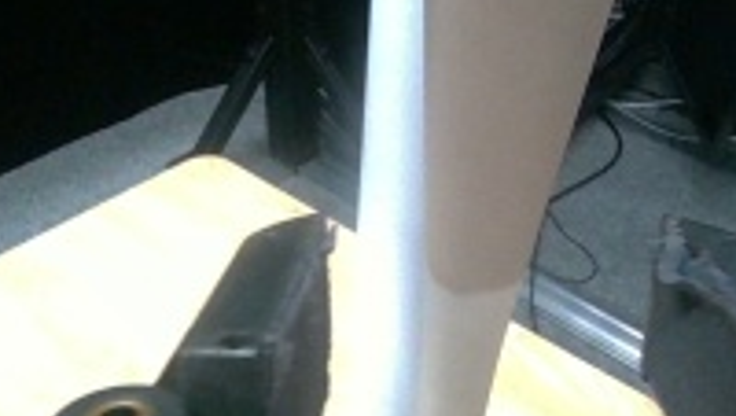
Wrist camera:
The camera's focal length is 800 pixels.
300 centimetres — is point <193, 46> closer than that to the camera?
yes
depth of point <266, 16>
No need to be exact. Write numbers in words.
one hundred fifty-four centimetres
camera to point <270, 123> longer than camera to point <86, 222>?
yes
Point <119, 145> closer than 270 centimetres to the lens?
yes
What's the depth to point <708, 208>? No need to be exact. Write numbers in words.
one hundred sixty-seven centimetres
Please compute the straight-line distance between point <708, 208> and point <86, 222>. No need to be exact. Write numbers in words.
one hundred forty-two centimetres
